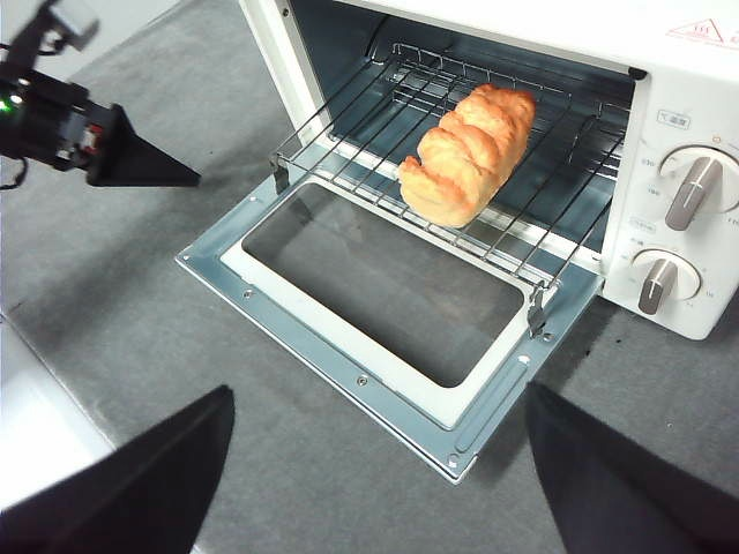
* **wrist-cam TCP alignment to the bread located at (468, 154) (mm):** 55 right / 25 up
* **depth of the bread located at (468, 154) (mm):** 324
